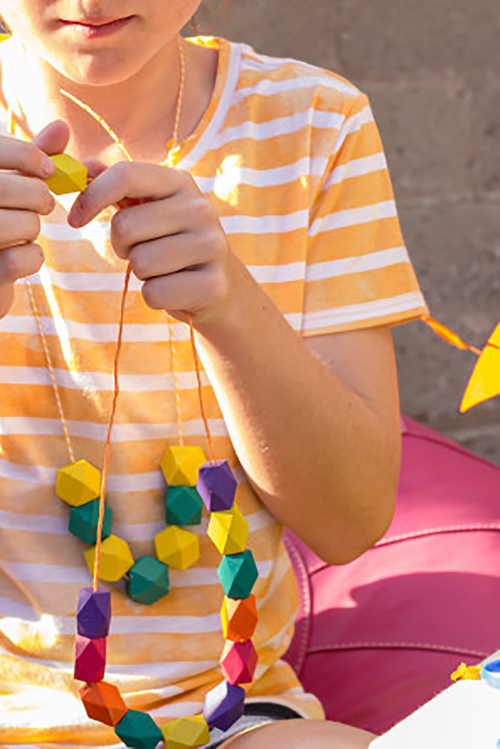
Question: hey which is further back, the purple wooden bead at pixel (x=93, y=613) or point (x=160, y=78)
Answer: Point (x=160, y=78).

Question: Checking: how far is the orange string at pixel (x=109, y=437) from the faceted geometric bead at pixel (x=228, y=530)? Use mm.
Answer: 80 mm.

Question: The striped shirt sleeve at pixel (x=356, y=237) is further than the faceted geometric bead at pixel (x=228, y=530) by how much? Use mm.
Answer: 169 mm.

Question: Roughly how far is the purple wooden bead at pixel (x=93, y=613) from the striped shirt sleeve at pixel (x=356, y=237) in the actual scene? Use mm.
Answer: 311 mm.

